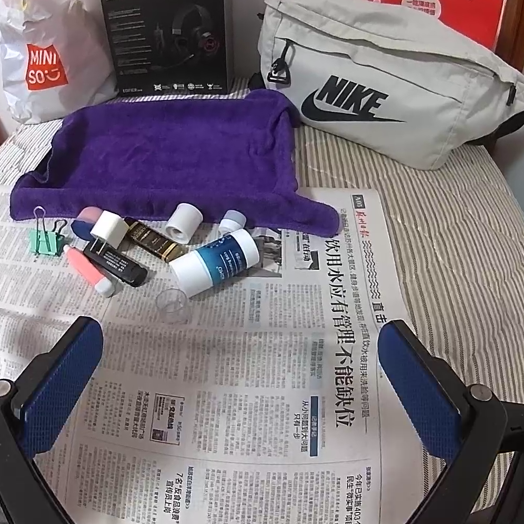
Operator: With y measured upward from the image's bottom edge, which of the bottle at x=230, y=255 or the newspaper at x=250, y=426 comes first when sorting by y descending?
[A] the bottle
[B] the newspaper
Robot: A
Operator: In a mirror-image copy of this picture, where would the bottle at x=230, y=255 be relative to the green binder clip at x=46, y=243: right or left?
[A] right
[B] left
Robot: B
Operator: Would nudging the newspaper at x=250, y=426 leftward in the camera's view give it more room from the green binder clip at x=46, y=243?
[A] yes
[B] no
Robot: B
